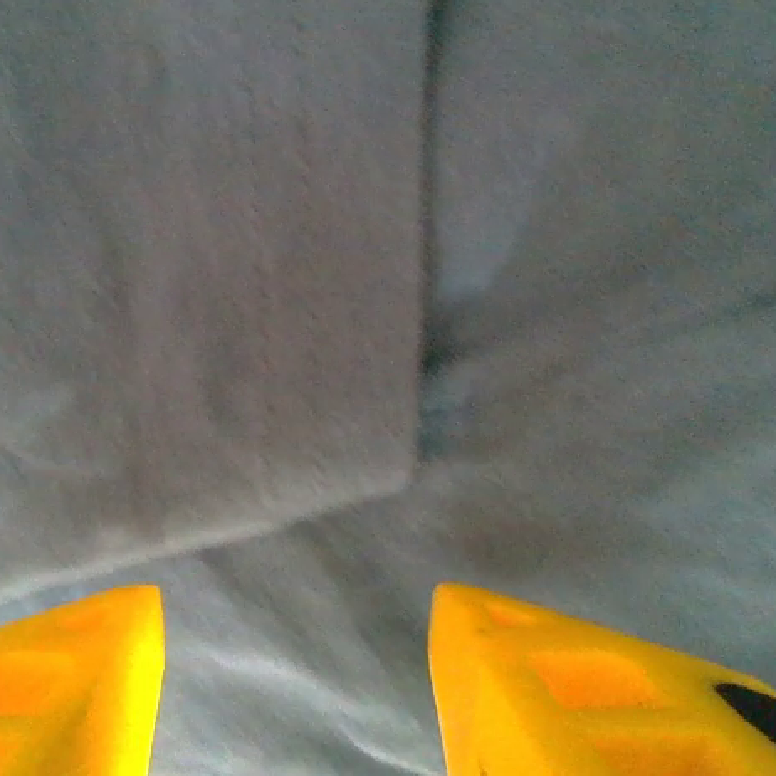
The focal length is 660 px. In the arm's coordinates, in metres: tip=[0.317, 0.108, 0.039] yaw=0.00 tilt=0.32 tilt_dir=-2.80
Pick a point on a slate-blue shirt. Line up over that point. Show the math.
Slate-blue shirt: at (118, 308)
Where the gripper would land: (333, 515)
Error right in the image ≈ -0.035 m
Error up in the image ≈ 0.034 m
Image right, in the arm's axes = (cos(yaw), sin(yaw)) = (cos(0.00), sin(0.00)) = (1.000, 0.000)
Image up, in the arm's axes = (-sin(yaw), cos(yaw)) = (0.000, 1.000)
Move = error right * image right + error up * image up = -0.035 * (1.000, 0.000) + 0.034 * (0.000, 1.000) = (-0.035, 0.034) m
Target = tip + move = (0.317, 0.108) + (-0.035, 0.034) = (0.282, 0.142) m
Length of the move = sqrt((-0.035)^2 + 0.034^2) = 0.049 m
Lined up to begin with (within 0.02 m)? 0.049 >= 0.02, so no
